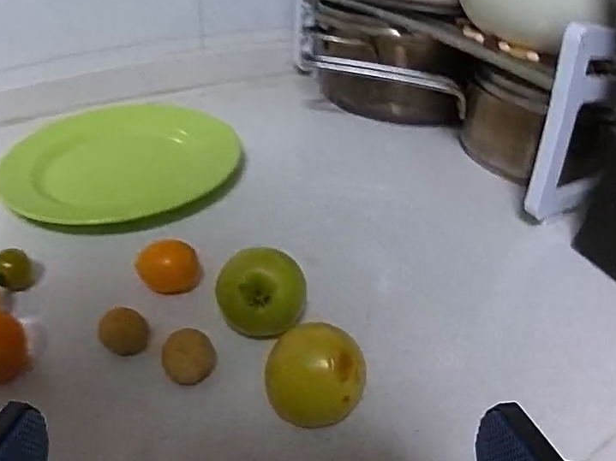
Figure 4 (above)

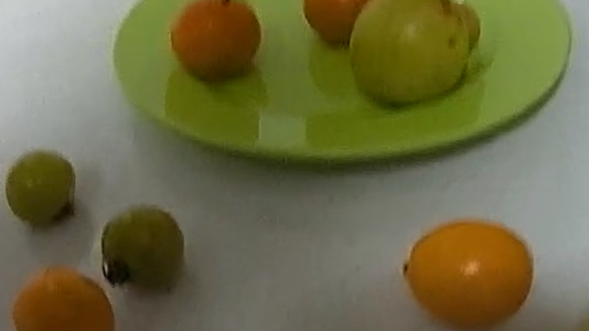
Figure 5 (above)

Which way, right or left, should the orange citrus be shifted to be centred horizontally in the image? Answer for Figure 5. left
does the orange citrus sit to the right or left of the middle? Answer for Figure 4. left
